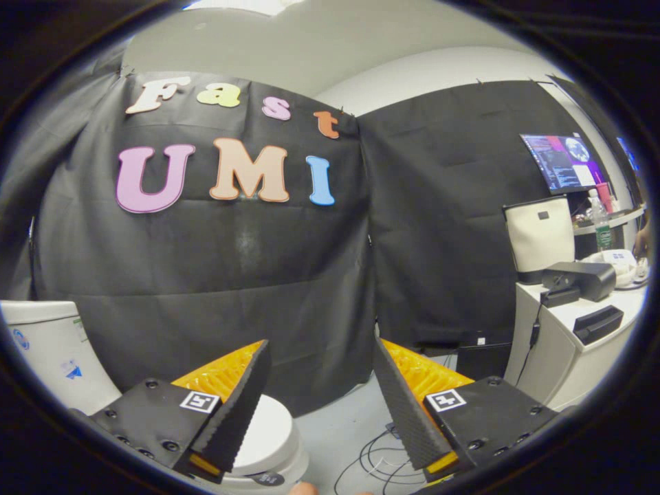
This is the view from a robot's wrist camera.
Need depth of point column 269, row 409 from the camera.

305mm.

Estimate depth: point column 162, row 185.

595mm.

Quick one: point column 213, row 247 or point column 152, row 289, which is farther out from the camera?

Point column 213, row 247.

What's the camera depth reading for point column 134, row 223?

527mm.

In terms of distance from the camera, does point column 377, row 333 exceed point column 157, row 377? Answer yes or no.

Yes.

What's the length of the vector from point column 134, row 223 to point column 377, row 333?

1335mm.

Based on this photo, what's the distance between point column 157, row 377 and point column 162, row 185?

749mm.

